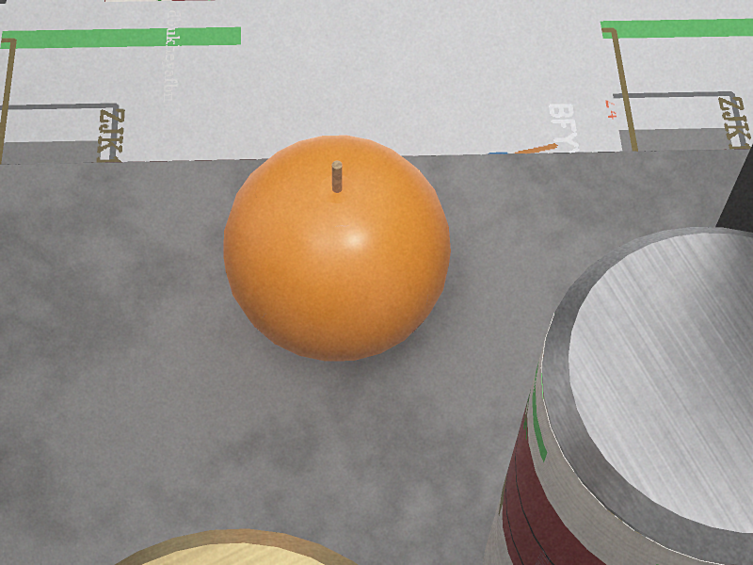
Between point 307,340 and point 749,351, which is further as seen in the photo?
point 307,340

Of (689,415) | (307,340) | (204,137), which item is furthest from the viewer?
(204,137)

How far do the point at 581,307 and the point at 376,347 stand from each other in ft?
0.37

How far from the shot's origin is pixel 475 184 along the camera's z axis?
396 mm

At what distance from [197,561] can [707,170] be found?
0.777ft

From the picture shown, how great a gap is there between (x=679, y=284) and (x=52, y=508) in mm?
182

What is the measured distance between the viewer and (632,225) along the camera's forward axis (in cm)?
39.0

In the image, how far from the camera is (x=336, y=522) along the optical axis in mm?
340

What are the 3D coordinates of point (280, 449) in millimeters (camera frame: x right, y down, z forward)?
(-25, 44, 350)

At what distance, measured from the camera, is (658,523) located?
8.48 inches

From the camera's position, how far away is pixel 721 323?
0.23m

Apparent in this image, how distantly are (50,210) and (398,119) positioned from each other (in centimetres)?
10.9

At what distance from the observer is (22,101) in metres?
0.41

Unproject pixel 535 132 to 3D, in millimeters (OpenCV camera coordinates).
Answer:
(49, -46, 406)

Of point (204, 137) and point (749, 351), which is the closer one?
point (749, 351)

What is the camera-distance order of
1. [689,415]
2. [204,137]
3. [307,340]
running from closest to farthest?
[689,415], [307,340], [204,137]

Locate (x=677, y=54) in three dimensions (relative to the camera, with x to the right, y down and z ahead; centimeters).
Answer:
(9.7, -7.4, 42.4)

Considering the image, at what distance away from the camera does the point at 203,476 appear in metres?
0.35

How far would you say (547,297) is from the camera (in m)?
0.38

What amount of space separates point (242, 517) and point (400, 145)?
0.417 feet

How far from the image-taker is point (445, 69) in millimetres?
418

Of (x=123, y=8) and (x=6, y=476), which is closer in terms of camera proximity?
(x=6, y=476)

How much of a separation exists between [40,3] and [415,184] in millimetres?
164
